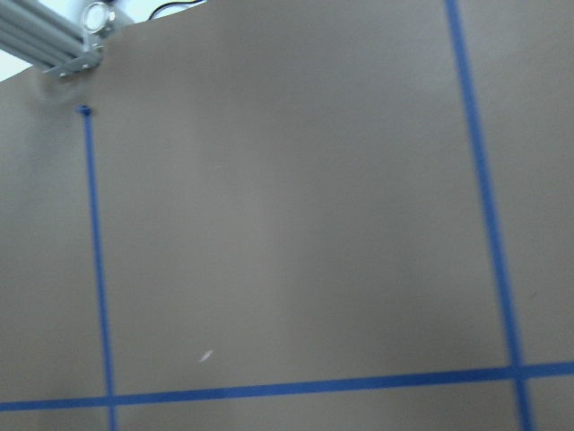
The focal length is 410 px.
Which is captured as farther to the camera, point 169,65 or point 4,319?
point 4,319

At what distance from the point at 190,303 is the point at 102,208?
15.1cm

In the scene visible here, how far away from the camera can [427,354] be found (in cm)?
34.7

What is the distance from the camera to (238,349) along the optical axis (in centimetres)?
40.0

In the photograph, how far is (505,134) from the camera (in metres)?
0.34

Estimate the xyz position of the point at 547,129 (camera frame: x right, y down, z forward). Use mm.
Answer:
(208, -68, 331)

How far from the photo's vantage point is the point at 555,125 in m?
0.33

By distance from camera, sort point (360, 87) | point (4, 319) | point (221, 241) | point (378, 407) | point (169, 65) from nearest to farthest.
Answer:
point (378, 407)
point (360, 87)
point (221, 241)
point (169, 65)
point (4, 319)

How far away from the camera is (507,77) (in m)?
0.34

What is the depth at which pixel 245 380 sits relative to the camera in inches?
15.58

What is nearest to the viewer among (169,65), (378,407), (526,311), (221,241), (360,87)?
(526,311)

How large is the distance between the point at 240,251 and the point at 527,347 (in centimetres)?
25.8

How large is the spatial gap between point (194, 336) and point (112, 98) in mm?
281

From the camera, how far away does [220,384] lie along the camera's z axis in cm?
40.3

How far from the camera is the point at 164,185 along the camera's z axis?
0.44 m

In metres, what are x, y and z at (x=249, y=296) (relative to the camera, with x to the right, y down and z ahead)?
(-0.037, 0.080, 0.401)

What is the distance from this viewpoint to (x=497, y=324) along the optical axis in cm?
33.3

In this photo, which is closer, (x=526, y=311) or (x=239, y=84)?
(x=526, y=311)

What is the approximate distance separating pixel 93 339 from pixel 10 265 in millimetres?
153

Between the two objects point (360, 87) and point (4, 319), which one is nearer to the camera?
point (360, 87)

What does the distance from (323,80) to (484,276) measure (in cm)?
22.5

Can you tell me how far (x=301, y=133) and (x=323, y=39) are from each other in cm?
9.2

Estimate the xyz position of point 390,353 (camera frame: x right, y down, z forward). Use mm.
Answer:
(88, 119, 356)
